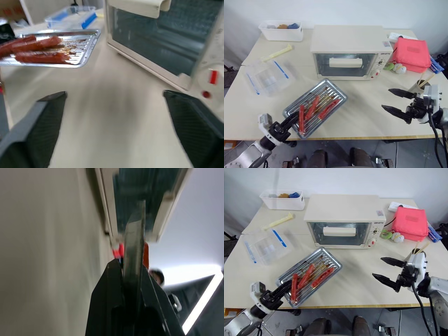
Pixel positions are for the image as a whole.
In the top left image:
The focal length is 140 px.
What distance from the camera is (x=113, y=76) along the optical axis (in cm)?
33.9

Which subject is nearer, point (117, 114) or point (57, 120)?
point (57, 120)

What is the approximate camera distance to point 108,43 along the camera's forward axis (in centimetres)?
38.7

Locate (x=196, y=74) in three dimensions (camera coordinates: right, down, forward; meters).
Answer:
(0.139, -0.015, 0.222)

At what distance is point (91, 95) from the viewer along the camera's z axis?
296 mm

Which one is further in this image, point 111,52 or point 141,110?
point 111,52

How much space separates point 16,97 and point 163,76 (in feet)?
1.06

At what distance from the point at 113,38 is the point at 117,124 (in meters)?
0.23

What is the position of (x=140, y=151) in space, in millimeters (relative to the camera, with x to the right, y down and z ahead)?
(43, 97, 197)

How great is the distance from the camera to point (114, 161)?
0.19 m

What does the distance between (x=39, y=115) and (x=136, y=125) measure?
19.3cm

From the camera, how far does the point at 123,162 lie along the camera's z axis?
0.19m

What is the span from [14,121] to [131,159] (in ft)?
0.72

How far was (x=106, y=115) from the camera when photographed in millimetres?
253

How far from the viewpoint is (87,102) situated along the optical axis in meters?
0.28

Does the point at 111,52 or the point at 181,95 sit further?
the point at 111,52

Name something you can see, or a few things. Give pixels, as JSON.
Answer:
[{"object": "toaster oven", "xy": [164, 45]}, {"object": "sausage tray", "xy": [52, 49]}]

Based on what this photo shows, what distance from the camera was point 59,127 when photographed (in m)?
0.09
